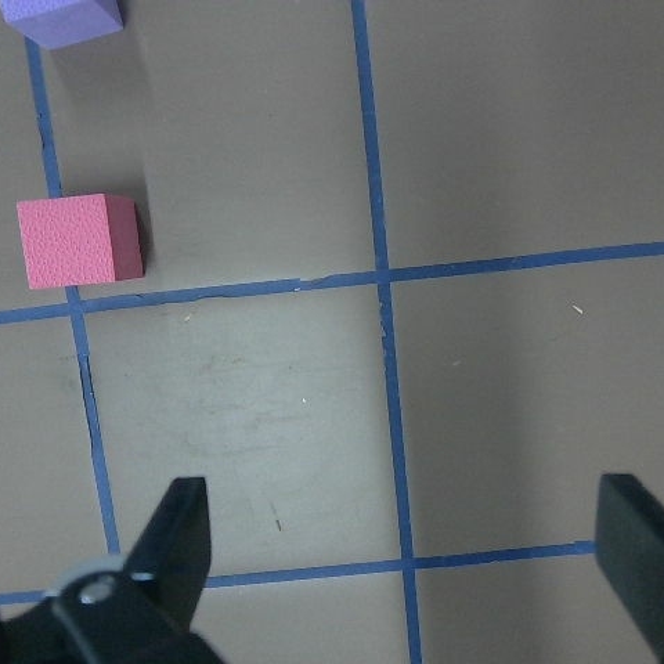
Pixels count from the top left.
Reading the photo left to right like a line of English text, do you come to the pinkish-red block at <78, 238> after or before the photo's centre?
Before
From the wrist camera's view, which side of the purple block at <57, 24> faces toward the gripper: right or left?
Right
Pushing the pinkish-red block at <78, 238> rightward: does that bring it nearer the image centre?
Yes
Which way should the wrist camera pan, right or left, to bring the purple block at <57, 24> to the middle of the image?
Left
